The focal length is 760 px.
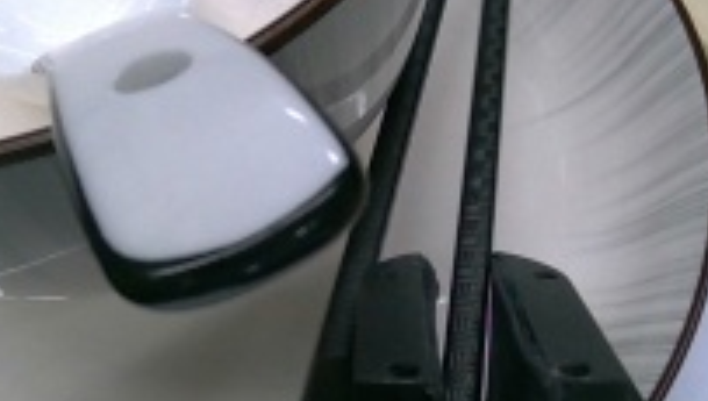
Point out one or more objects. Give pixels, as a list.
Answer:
- chopsticks (479, 207)

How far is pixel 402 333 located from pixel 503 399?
0.046ft

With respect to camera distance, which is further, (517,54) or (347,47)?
(517,54)

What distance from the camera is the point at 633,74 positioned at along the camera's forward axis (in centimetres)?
13.5

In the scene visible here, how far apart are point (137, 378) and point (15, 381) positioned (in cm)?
2.1

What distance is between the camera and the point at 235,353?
0.131m

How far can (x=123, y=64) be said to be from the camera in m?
0.061

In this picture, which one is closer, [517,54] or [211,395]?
[211,395]

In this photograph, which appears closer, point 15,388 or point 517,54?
point 15,388

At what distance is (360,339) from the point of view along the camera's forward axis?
0.082 m

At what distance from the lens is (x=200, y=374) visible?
0.129 metres

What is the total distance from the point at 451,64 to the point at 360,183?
11.6 cm

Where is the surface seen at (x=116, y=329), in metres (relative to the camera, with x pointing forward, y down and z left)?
(0.135, 0.023, 0.042)

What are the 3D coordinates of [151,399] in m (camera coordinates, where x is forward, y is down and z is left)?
(0.127, 0.034, 0.034)

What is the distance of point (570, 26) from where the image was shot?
0.491ft

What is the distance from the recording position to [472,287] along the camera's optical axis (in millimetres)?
94

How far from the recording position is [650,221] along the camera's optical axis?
0.390ft
